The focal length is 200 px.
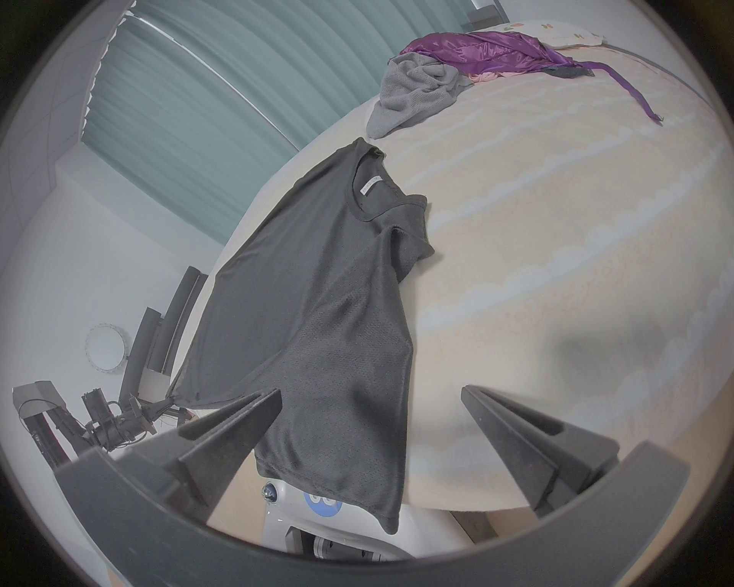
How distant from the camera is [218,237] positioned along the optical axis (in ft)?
7.094

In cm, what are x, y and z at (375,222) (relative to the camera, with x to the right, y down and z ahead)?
(0.8, -6.9, 18.5)

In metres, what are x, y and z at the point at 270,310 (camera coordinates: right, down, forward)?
(-0.122, 0.022, 0.234)

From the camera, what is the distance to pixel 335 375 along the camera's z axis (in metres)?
0.128

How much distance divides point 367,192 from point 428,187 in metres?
0.079

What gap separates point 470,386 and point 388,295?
2.86 inches

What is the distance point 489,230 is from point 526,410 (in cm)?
11.1

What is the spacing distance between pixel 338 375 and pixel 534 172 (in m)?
0.215

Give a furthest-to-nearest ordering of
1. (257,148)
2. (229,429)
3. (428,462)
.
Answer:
1. (257,148)
2. (428,462)
3. (229,429)

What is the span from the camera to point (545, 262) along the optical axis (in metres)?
0.089

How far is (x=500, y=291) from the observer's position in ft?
0.327

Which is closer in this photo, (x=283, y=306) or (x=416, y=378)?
(x=416, y=378)

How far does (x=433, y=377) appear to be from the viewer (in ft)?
0.330

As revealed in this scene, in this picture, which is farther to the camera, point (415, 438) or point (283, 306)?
point (283, 306)

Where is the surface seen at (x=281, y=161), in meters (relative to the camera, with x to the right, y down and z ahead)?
(-0.724, -1.117, 1.409)

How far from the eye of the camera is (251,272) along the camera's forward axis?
34.9cm

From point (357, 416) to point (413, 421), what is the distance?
0.106 feet

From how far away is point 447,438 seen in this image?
8.2 centimetres

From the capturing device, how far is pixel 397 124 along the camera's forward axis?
275mm

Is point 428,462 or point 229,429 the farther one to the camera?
point 428,462

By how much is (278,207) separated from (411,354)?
1.460ft

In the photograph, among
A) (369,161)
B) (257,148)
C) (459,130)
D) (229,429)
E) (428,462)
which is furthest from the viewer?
(257,148)

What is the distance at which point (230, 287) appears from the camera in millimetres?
402
